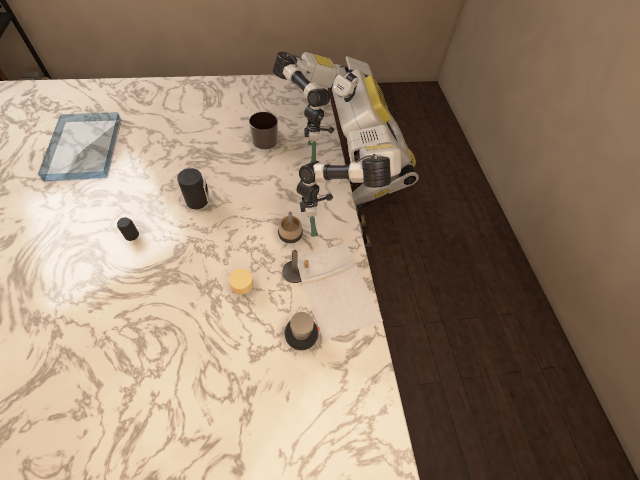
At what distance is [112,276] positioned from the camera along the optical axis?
168.7 cm

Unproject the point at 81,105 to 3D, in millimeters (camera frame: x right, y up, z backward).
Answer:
(-1465, 826, -2312)

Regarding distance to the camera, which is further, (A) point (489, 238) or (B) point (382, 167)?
(A) point (489, 238)

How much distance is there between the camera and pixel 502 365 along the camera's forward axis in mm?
2328

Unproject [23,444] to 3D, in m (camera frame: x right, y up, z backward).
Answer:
(-1.033, -0.713, -1.312)

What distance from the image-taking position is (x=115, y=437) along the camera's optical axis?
1.34 metres

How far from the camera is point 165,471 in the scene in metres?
1.29

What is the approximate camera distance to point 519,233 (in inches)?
112.15

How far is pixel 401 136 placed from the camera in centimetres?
212.9

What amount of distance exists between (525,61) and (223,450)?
2.98 meters

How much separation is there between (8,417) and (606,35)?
10.616 feet

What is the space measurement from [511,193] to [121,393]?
2837 millimetres

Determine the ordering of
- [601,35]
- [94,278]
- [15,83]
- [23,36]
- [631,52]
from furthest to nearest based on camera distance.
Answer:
[23,36]
[15,83]
[601,35]
[631,52]
[94,278]

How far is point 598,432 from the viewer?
2145 mm

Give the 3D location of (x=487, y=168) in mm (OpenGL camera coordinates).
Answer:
(1423, 607, -3198)

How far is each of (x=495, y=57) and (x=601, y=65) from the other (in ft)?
3.44

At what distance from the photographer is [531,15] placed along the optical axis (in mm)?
2548

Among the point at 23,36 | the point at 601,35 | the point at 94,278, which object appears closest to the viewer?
the point at 94,278

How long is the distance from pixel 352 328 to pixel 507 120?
7.318 ft

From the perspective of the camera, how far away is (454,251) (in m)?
2.78

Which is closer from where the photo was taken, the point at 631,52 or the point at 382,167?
the point at 382,167

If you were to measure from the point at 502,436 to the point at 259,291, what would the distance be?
161.0cm
